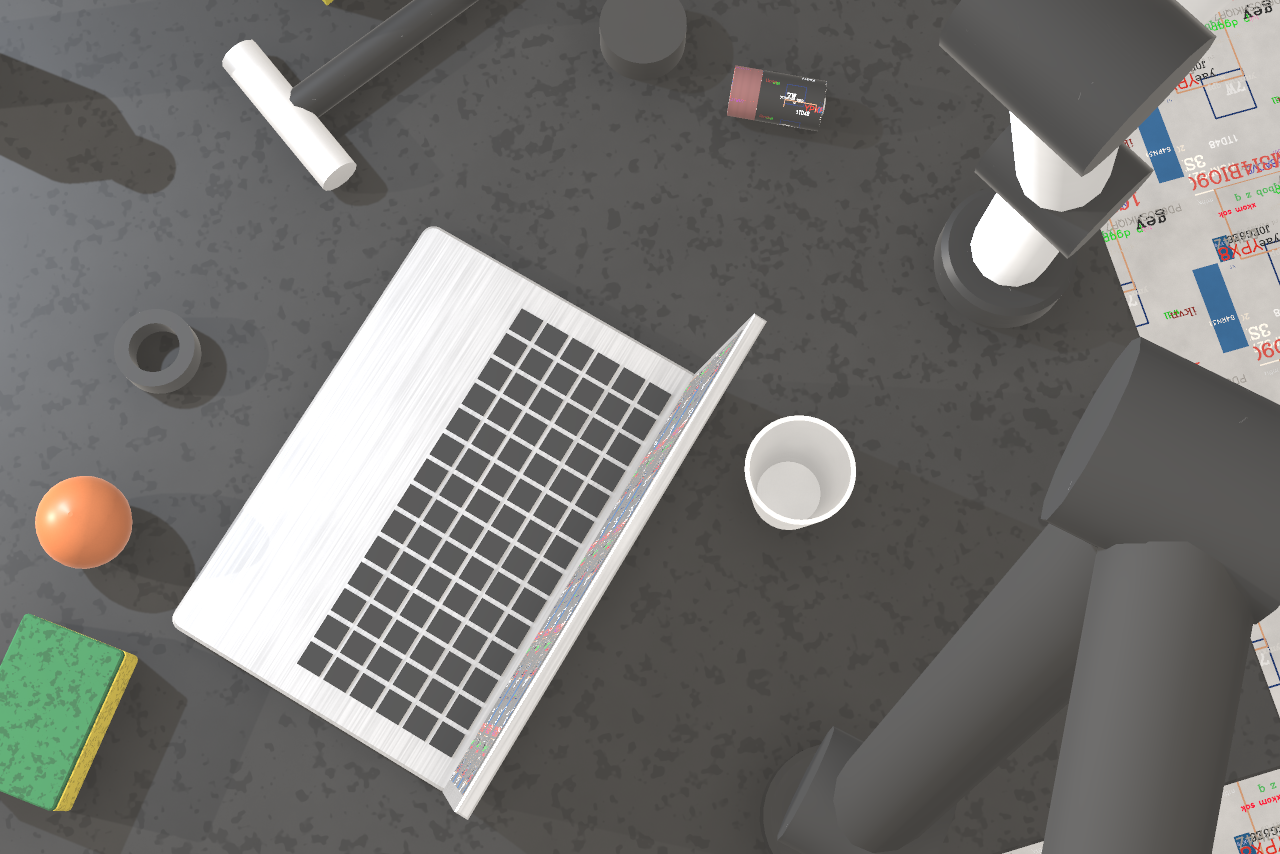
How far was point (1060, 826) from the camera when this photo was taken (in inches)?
21.69

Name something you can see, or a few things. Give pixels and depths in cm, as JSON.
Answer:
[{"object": "ball", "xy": [83, 522], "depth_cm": 105.9}, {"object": "battery", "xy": [777, 98], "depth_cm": 115.1}]

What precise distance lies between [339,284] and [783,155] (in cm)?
30.4

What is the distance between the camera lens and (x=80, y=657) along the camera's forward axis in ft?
3.477

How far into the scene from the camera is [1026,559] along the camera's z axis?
639 millimetres

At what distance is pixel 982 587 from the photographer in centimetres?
111.4

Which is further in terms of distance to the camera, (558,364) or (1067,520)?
(558,364)

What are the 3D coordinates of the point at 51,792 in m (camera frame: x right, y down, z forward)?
(-0.345, 0.214, 1.042)

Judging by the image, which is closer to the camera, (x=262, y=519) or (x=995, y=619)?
(x=995, y=619)

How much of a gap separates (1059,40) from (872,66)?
586 millimetres

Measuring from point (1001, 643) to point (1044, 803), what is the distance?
46.1cm

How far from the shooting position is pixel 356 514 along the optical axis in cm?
110.6

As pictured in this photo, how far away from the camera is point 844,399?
113.9 cm

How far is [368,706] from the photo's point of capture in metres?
1.079

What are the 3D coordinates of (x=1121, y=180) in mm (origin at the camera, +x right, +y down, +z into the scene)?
(260, -133, 960)

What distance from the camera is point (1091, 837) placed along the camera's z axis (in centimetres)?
54.0

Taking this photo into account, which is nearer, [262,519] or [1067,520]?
[1067,520]

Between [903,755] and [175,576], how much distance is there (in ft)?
1.713
